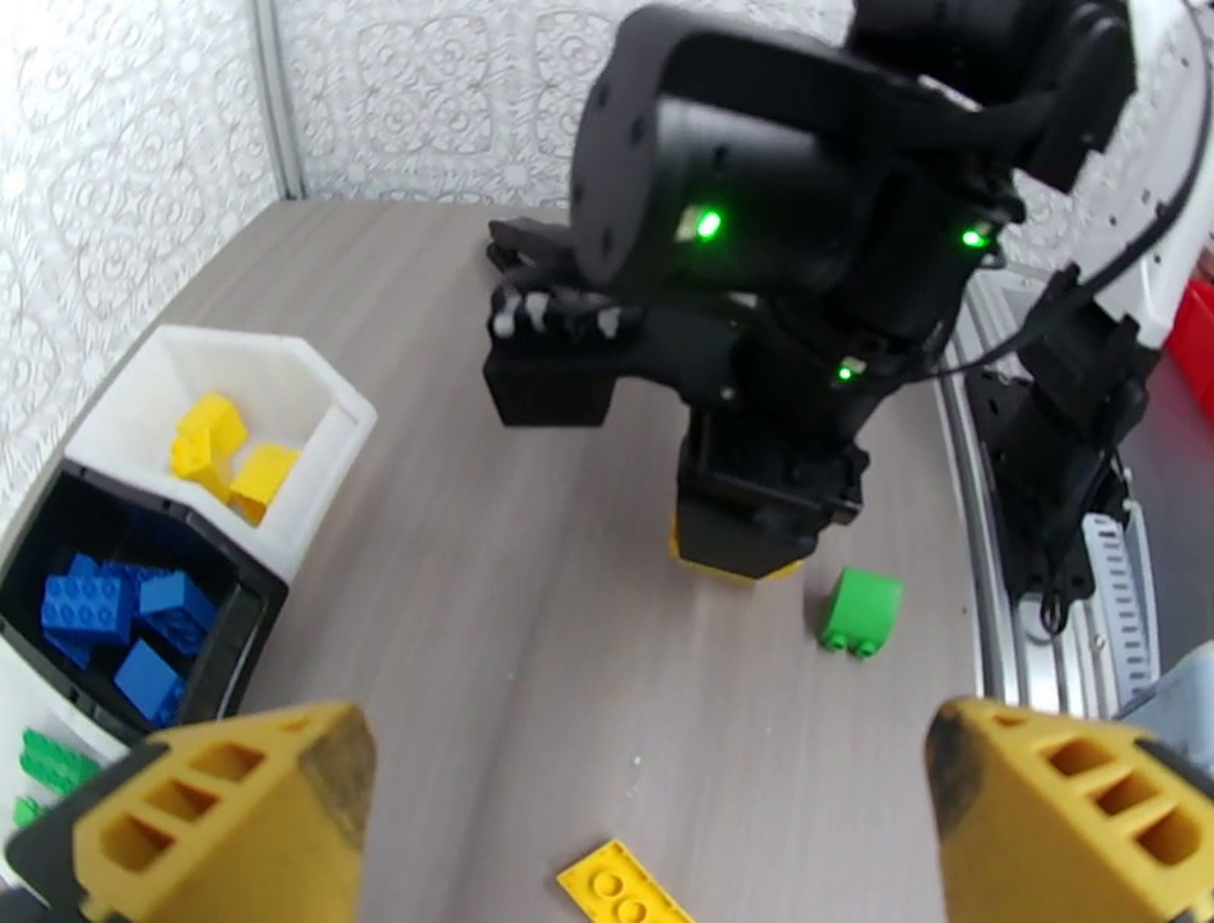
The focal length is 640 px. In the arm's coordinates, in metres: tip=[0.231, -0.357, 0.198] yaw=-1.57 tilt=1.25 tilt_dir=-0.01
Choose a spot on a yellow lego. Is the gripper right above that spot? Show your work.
Yellow lego: at (609, 882)
Going straight down, the gripper lands at: (630, 860)
Gap right in the image ≈ -0.008 m
Gap up in the image ≈ -0.010 m
Image right, in the arm's axes = (cos(yaw), sin(yaw)) = (cos(-1.57), sin(-1.57)) = (0.001, -1.000)
Image up, in the arm's axes = (-sin(yaw), cos(yaw)) = (1.000, 0.001)
Move = gap right · image right + gap up · image up = -0.008 · (0.001, -1.000) + (-0.010) · (1.000, 0.001) = (-0.010, 0.008) m
Target = tip + move = (0.231, -0.357) + (-0.010, 0.008) = (0.221, -0.349) m
Length of the move = √((-0.010)² + 0.008²) = 0.013 m
Lined up (within 0.02 m)? 0.013 < 0.02, so yes
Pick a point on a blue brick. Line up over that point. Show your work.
Blue brick: at (154, 686)
Going straight down, the gripper lands at: (630, 860)
Gap right in the image ≈ -0.234 m
Gap up in the image ≈ 0.038 m
Image right, in the arm's axes = (cos(yaw), sin(yaw)) = (cos(-1.57), sin(-1.57)) = (0.001, -1.000)
Image up, in the arm's axes = (-sin(yaw), cos(yaw)) = (1.000, 0.001)
Move = gap right · image right + gap up · image up = -0.234 · (0.001, -1.000) + 0.038 · (1.000, 0.001) = (0.038, 0.234) m
Target = tip + move = (0.231, -0.357) + (0.038, 0.234) = (0.269, -0.123) m
Length of the move = √(0.038² + 0.234²) = 0.237 m
Lined up already (within 0.02 m)? 0.237 ≥ 0.02, so no
